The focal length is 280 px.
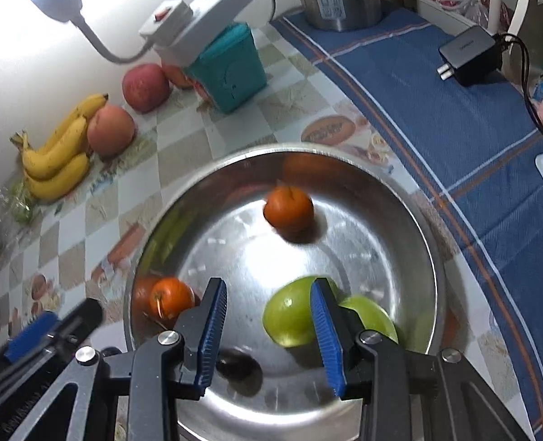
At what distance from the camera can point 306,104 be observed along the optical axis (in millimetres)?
274

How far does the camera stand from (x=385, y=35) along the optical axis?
0.971ft

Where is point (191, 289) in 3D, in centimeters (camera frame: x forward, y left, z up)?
(21.1, 6.4, -5.6)

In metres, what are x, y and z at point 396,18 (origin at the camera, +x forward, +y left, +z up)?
(0.310, -0.194, 0.307)

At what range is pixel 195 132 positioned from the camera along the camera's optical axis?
309 millimetres

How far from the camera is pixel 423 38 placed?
0.276 m

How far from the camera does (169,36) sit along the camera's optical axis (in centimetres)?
20.1

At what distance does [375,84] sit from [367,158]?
10.5 centimetres

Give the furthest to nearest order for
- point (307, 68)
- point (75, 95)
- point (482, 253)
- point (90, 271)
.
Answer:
point (75, 95) → point (307, 68) → point (90, 271) → point (482, 253)

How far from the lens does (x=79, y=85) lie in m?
0.358

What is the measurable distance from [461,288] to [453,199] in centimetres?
7.1

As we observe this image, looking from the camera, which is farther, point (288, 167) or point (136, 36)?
point (136, 36)

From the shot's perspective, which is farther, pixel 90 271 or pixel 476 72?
pixel 90 271

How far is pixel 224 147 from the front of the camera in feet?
0.930

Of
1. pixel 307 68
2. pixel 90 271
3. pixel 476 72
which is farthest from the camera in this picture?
pixel 307 68

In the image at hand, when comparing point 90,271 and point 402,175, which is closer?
point 402,175

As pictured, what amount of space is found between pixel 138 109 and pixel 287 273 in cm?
32.9

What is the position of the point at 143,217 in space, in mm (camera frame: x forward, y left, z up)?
(277, 137, 2)

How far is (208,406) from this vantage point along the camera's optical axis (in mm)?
171

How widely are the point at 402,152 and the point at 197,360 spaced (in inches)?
8.82

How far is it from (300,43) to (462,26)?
0.872 ft

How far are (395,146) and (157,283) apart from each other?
23.3cm

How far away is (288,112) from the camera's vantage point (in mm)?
278
